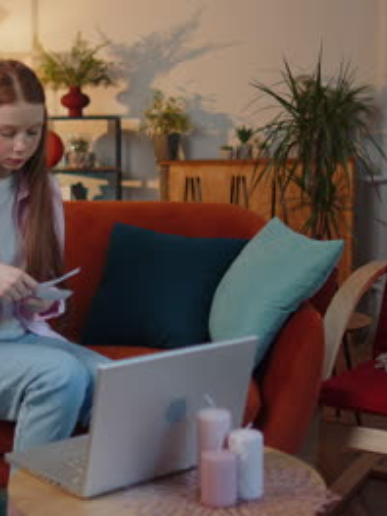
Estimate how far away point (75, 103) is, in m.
4.930
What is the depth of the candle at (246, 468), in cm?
128.4
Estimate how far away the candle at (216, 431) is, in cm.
129.7
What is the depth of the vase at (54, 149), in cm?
484.8
